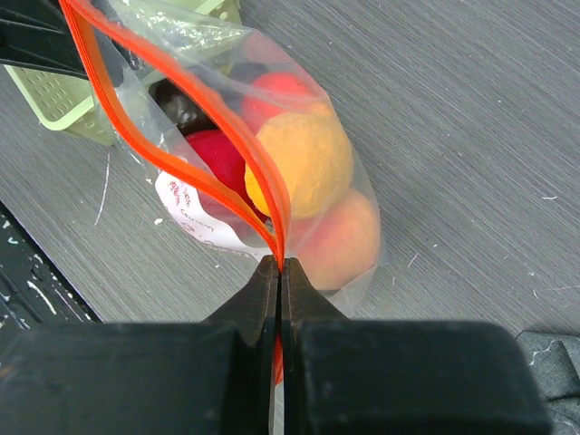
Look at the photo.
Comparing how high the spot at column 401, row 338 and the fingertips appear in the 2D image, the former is lower.
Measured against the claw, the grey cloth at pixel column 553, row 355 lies right.
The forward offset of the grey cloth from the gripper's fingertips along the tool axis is 25 mm.
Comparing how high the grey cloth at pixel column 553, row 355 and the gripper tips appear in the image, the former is lower.
